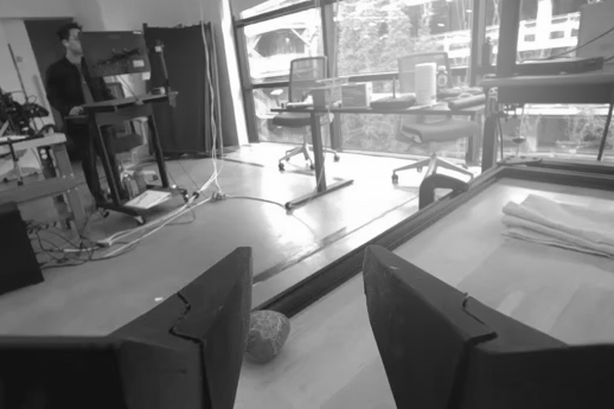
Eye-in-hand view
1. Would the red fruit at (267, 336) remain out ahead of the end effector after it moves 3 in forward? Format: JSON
{"answer": true}
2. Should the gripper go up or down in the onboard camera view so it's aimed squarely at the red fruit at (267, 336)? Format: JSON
{"answer": "down"}
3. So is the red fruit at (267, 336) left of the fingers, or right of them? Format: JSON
{"answer": "left"}
